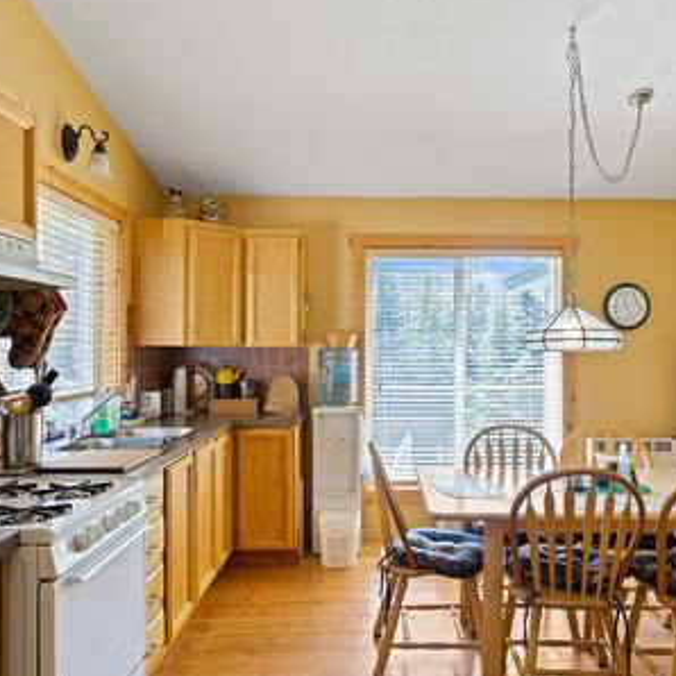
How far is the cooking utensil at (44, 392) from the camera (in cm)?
214.6
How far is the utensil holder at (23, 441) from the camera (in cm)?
213.5
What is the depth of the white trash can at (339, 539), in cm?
368.8
